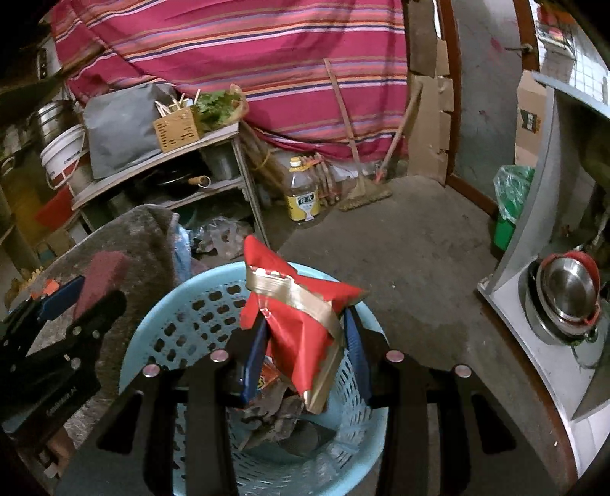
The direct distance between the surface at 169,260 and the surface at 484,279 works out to 0.89 m.
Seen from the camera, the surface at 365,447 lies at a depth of 0.12 m.
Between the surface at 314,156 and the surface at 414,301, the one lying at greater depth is the surface at 314,156.
